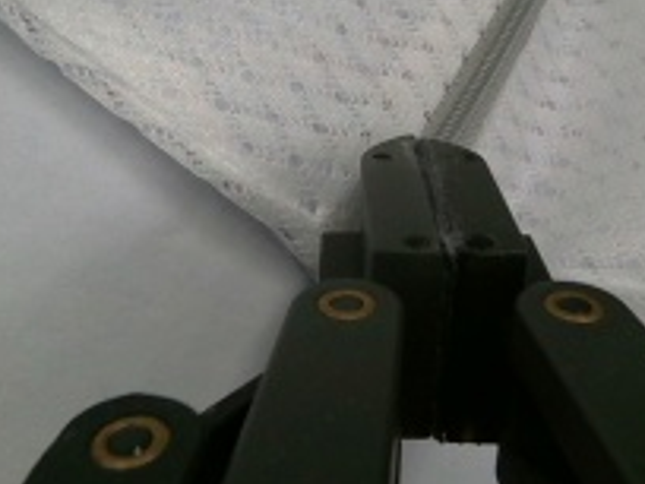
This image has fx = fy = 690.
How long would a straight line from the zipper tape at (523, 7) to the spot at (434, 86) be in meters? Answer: 0.036 m.
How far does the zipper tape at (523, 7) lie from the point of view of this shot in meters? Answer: 0.131 m.
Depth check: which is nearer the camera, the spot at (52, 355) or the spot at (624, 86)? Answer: The spot at (52, 355).
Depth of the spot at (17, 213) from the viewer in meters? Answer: 0.092 m.
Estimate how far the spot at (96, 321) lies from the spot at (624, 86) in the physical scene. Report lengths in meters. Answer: 0.112 m.
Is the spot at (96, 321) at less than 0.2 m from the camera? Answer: Yes.
